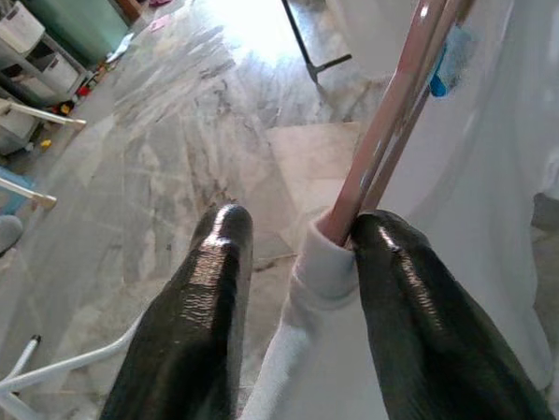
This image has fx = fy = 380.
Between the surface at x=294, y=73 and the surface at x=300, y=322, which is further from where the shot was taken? surface at x=294, y=73
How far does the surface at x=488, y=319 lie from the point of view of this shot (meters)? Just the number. 0.062
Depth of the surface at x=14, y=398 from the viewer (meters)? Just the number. 0.748
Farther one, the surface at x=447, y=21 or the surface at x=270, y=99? surface at x=270, y=99
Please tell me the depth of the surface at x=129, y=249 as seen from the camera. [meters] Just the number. 1.308
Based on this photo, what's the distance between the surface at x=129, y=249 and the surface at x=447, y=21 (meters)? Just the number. 1.351
